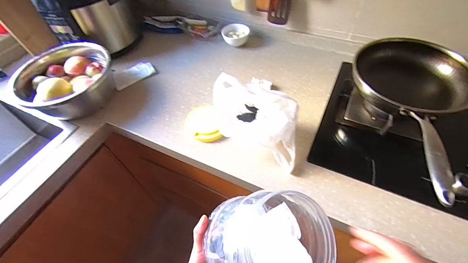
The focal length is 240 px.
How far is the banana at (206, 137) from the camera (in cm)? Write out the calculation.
Edges: (193, 138), (222, 135)
Actual span ≈ 7.8 cm
Apparent span = √((222 - 193)² + (138 - 135)²) = 29 px
Distance = focal length × actual span / apparent span = 240 × 7.8 / 29 = 64.6 cm
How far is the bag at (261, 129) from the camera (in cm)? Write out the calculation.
Edges: (221, 73), (290, 173)
Actual span ≈ 29.5 cm
Apparent span = √((290 - 221)² + (173 - 73)²) = 121 px
Distance = focal length × actual span / apparent span = 240 × 29.5 / 121 = 58.5 cm
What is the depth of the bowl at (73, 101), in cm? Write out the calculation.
Edges: (7, 83), (115, 83)
Actual span ≈ 33.2 cm
Apparent span = 115 - 7 = 108 px
Distance = focal length × actual span / apparent span = 240 × 33.2 / 108 = 73.8 cm
